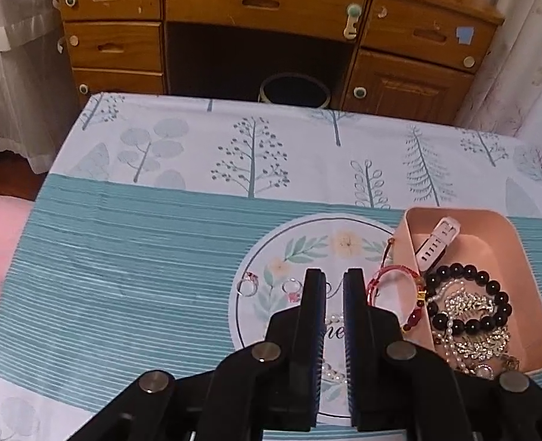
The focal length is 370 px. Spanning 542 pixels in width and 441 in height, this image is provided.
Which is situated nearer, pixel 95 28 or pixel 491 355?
pixel 491 355

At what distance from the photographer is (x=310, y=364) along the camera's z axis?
0.08 m

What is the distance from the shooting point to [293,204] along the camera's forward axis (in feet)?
1.23

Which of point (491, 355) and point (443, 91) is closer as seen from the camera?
point (491, 355)

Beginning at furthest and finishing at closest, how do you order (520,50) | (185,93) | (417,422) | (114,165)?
(185,93) > (520,50) > (114,165) > (417,422)

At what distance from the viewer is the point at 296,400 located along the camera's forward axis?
7.4 cm

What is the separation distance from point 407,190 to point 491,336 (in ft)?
0.63

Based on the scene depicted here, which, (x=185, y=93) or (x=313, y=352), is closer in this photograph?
(x=313, y=352)

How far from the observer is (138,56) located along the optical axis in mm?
889

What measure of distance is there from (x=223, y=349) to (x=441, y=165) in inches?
13.37

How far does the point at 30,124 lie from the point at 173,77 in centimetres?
53.3

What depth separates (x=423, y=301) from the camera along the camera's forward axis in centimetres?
26.3

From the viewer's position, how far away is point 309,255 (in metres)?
0.34

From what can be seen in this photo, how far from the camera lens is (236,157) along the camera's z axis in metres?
0.41

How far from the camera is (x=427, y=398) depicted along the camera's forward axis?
0.06 m

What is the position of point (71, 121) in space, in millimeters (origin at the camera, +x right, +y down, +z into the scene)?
(-725, -321, 1138)

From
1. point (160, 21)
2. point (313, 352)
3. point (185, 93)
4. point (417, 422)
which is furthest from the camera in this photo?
point (185, 93)

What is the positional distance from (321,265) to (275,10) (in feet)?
2.22

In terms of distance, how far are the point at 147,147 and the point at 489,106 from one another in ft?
2.58

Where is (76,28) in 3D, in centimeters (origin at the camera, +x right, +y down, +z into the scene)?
(-56.8, -49.8, 81.5)

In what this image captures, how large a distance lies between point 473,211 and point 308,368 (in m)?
0.32

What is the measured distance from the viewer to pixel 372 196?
388mm

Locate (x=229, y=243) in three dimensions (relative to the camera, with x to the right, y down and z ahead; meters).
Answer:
(-0.039, 0.022, 0.343)
